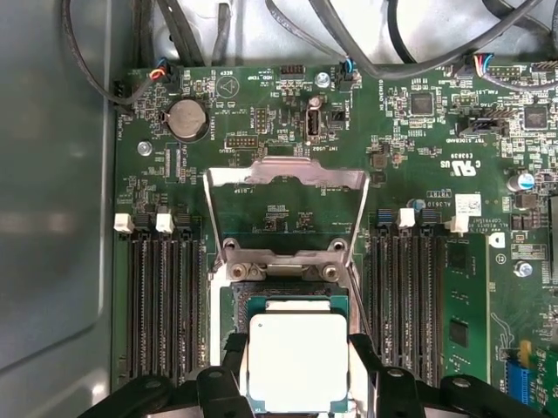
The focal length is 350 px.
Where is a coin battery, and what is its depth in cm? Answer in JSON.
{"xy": [185, 117], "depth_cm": 17.8}
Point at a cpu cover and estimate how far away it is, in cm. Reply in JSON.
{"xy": [286, 174], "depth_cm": 18.2}
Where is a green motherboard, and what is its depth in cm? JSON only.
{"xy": [261, 105], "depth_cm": 18.3}
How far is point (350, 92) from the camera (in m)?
0.182
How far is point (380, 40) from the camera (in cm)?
19.4
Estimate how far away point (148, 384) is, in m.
0.104
